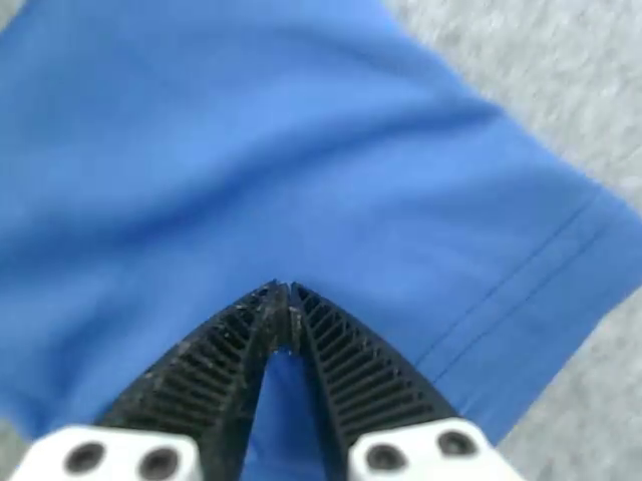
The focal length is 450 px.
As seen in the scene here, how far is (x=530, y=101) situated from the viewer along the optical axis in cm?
14.6

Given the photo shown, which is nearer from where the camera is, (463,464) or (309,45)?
(463,464)

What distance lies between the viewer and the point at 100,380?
0.143 meters

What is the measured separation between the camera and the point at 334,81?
0.446 ft

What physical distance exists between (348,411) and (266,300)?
0.045 metres

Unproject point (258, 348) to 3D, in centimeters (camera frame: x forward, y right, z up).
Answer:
(11.1, -1.4, -2.7)

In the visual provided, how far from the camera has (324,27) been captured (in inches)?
5.22

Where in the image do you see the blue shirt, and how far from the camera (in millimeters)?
(301,150), 138 millimeters

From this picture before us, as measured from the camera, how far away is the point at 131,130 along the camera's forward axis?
0.435 ft

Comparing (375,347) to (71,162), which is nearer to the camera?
(375,347)

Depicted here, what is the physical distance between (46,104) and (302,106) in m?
0.072

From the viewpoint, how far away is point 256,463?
15.1 centimetres

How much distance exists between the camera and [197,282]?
0.142 meters

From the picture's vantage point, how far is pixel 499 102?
0.477 feet

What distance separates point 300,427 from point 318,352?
5.5 cm

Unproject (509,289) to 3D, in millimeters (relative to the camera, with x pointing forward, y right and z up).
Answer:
(147, 62, -17)

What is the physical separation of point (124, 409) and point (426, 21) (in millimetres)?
132

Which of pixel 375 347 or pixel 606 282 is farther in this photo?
pixel 606 282
